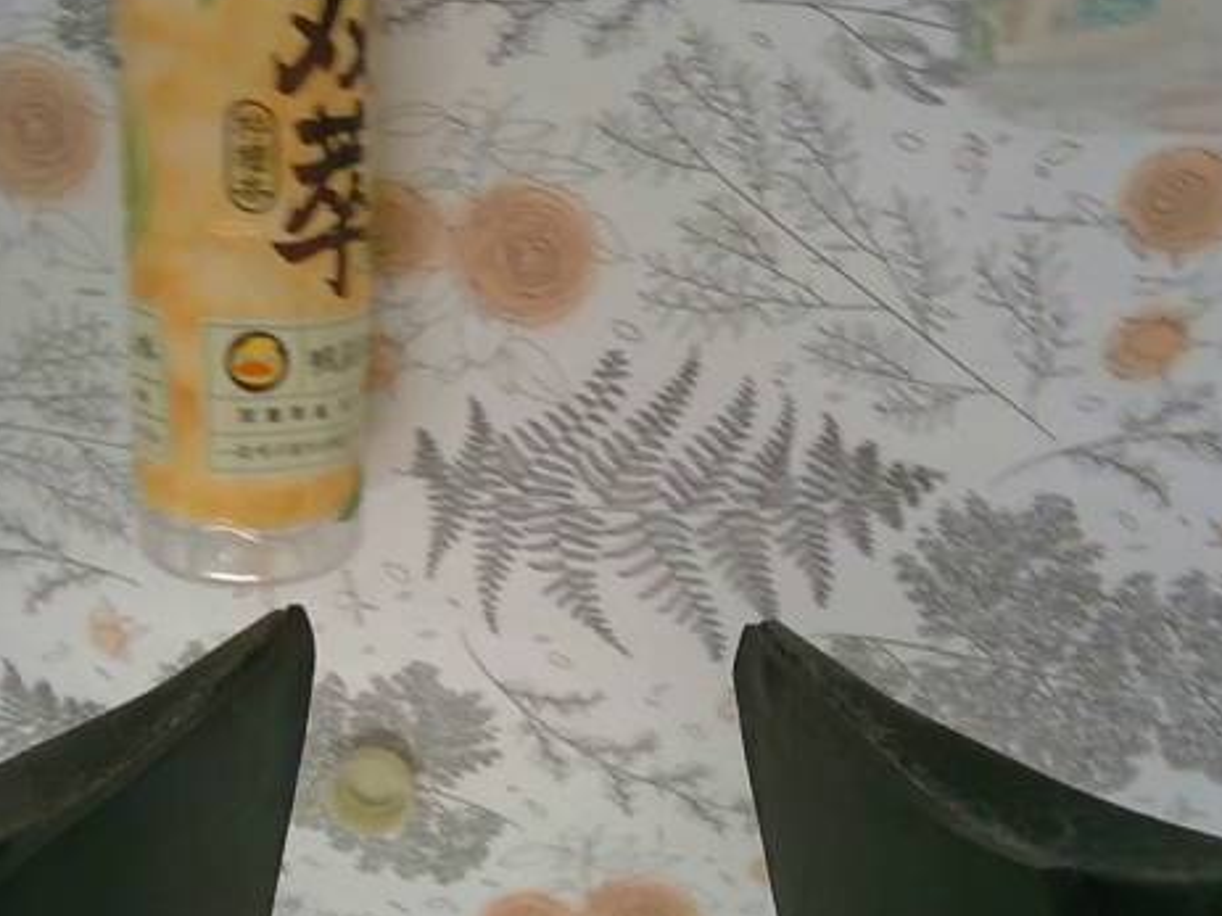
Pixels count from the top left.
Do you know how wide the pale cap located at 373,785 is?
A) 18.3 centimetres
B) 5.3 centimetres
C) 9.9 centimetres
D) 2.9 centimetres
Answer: D)
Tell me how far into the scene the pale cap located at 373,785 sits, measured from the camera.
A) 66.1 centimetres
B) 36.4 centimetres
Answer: B)
